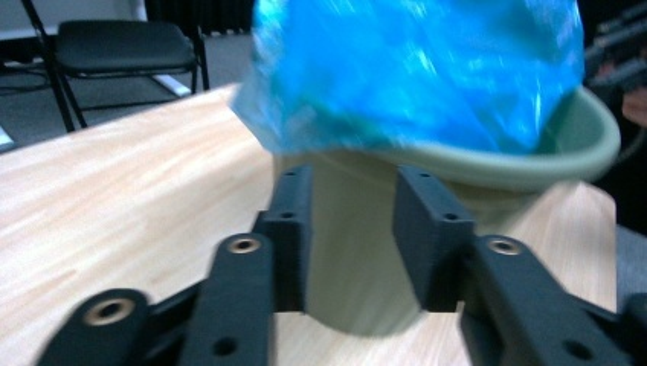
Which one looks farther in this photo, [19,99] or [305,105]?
[19,99]

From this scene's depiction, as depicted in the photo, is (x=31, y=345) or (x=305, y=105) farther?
(x=31, y=345)

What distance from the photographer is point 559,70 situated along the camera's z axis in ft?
0.668

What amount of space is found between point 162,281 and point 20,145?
139.7 cm

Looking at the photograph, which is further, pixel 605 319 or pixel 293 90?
pixel 293 90

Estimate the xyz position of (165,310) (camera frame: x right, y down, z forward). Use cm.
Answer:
(-3.1, 2.5, 6.4)

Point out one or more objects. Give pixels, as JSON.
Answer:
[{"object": "bag", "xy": [412, 69]}]

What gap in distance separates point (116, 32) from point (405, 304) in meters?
1.282

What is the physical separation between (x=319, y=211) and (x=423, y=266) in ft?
0.404

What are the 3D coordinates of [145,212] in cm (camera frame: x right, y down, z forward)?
(-17.9, 3.0, 33.2)

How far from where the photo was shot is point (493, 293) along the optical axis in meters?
0.062

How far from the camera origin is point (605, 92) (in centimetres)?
24.1

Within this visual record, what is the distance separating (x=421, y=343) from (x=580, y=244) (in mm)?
270

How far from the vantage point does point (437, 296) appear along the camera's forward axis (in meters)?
0.082

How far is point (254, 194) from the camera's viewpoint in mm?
377

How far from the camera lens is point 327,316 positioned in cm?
26.3

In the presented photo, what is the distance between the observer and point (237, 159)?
42.0 cm

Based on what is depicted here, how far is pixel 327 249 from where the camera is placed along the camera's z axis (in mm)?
217
